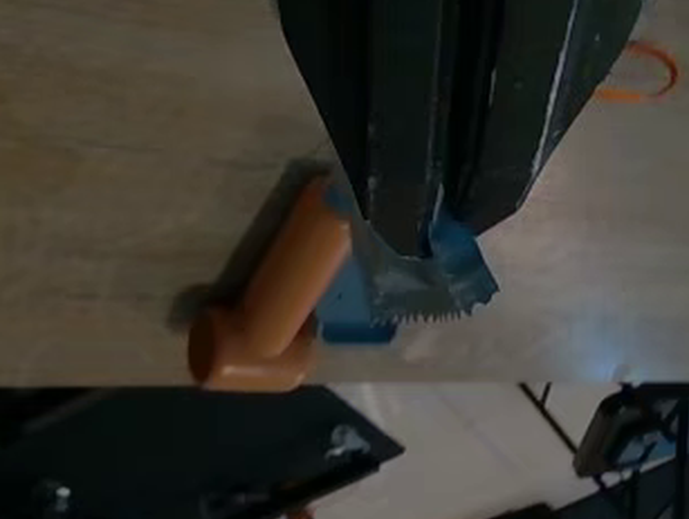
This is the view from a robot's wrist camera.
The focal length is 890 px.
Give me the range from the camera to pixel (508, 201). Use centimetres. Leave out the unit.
9
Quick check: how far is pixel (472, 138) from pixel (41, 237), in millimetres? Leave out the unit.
253
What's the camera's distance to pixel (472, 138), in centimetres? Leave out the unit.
8
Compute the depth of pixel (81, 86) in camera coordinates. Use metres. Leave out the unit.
0.26
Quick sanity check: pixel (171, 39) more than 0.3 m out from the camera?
Nope.
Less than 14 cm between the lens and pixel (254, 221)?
Nope.
